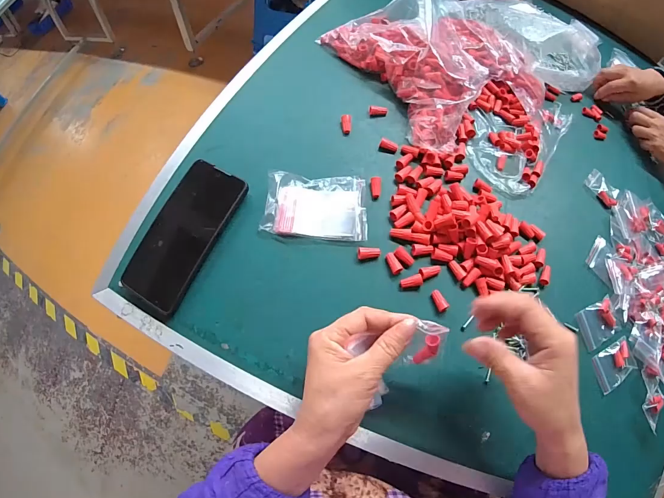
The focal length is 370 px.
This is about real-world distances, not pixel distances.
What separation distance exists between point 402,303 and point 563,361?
177 millimetres

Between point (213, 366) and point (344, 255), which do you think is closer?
point (213, 366)

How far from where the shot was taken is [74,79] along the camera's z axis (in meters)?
1.676

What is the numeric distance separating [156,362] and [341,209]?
1.084 metres

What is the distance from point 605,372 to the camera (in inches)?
13.07

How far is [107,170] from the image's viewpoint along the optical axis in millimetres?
1435

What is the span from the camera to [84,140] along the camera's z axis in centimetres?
149.9

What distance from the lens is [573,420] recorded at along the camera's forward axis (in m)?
0.211

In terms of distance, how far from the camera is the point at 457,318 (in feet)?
1.174

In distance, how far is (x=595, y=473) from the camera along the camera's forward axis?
207mm

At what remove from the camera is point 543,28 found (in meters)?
0.427

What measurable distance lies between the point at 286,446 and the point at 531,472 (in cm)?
21.8

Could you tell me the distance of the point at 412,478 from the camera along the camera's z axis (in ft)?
1.123

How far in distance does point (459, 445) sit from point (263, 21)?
162.1cm

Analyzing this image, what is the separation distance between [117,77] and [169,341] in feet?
6.266

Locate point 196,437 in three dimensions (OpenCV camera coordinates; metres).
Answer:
(-0.466, 0.610, 1.057)

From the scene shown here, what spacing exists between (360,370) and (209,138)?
335mm

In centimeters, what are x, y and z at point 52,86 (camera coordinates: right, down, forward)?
(-184.7, -109.7, 173.2)

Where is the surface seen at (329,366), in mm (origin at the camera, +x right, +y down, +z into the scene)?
(-2, 85, 260)
